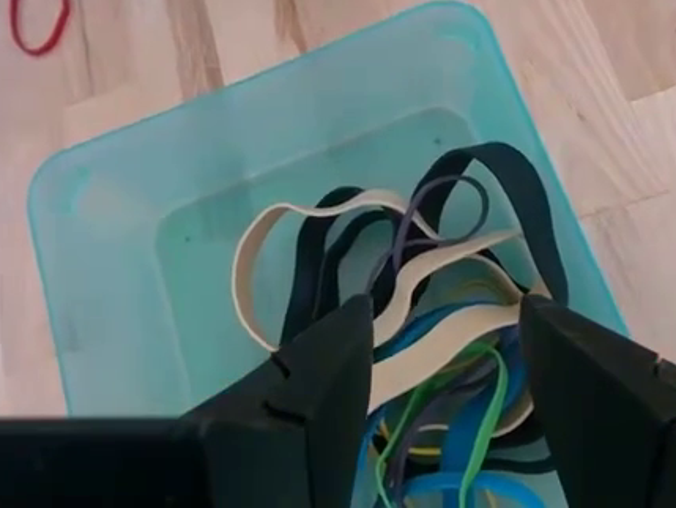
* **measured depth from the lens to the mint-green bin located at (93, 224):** 26 centimetres.
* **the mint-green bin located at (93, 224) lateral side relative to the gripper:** Left.
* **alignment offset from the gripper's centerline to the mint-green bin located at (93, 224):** 16 centimetres left / 3 centimetres down.
